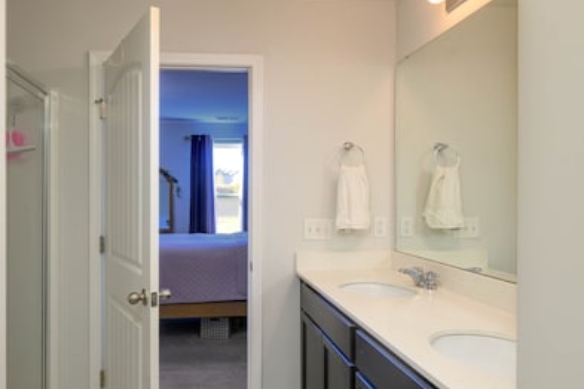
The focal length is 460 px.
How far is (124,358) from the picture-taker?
1.90 metres

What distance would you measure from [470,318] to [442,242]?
0.59 metres

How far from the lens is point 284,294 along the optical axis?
2.46 meters

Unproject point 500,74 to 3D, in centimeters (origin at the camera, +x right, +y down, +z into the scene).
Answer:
(73, -42, 179)

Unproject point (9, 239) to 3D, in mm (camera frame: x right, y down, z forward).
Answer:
(-1185, 189, 1782)

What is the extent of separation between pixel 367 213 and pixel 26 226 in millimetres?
1688

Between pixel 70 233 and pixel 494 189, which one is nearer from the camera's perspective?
pixel 494 189

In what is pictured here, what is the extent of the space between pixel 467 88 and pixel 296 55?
0.92 metres

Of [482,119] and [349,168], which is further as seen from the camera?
[349,168]

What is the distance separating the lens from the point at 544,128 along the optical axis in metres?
0.56

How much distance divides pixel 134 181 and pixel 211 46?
3.29 ft

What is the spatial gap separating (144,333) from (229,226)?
5.50 meters

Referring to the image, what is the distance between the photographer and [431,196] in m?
2.24

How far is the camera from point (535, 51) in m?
0.58

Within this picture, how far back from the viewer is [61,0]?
2288 millimetres

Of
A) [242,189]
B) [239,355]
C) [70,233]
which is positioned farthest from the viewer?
[242,189]

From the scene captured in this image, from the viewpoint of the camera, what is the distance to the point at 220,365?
333cm

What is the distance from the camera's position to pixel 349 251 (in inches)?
99.9

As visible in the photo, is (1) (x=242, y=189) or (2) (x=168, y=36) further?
(1) (x=242, y=189)

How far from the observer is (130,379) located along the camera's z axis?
1.82m

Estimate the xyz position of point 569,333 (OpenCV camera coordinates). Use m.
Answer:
(0.29, 0.15, 0.51)

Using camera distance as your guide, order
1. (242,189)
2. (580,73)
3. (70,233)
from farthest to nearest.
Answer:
1. (242,189)
2. (70,233)
3. (580,73)

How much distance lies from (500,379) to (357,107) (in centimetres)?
180
